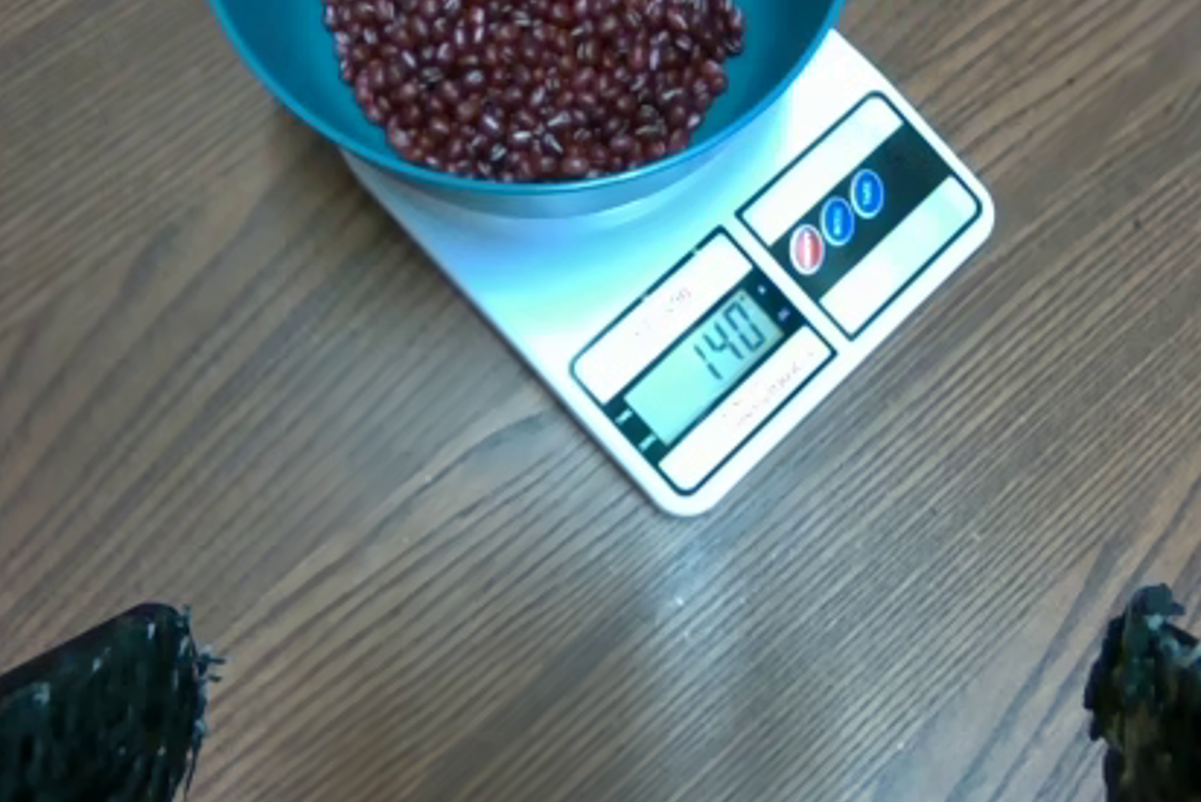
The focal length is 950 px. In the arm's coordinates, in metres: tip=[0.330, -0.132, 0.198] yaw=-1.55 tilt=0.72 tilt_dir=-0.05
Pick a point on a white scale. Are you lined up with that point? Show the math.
White scale: at (695, 307)
Spot straight below the gripper: (621, 610)
Error right in the picture ~ 0.021 m
Error up in the picture ~ 0.091 m
Picture right, in the arm's axes = (cos(yaw), sin(yaw)) = (cos(-1.55), sin(-1.55)) = (0.021, -1.000)
Picture up, in the arm's axes = (-sin(yaw), cos(yaw)) = (1.000, 0.021)
Move = error right * picture right + error up * picture up = 0.021 * (0.021, -1.000) + 0.091 * (1.000, 0.021) = (0.091, -0.019) m
New position = tip + move = (0.330, -0.132) + (0.091, -0.019) = (0.421, -0.151) m
Length of the move = sqrt(0.091**2 + (-0.019)**2) = 0.093 m
Lined up (within 0.02 m)? 0.093 >= 0.02, so no
